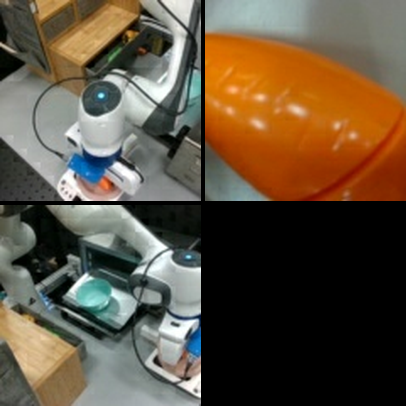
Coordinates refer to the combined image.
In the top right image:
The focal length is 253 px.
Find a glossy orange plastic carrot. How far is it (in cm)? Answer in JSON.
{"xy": [298, 126], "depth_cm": 4.3}
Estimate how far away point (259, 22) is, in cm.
6.7
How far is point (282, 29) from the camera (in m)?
0.07
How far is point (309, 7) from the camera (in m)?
0.06
